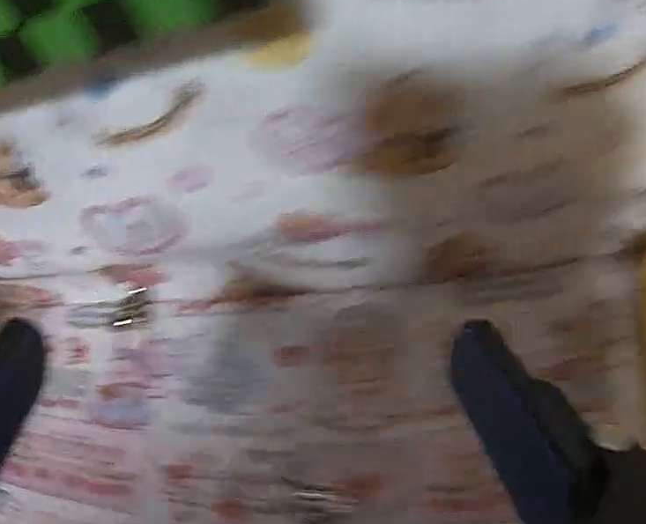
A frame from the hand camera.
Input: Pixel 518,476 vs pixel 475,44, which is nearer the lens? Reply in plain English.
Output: Pixel 518,476, it seems.
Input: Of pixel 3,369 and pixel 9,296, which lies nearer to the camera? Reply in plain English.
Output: Pixel 3,369 is closest.
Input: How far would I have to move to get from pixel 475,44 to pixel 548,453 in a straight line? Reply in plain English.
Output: Around 3.6 inches.
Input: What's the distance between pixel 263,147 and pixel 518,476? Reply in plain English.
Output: About 4.1 inches apart.
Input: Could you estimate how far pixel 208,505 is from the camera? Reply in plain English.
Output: It's about 6.9 inches away.
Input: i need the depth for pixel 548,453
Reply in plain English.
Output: I'd say 3.0 inches.
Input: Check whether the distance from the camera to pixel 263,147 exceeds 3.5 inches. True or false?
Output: True
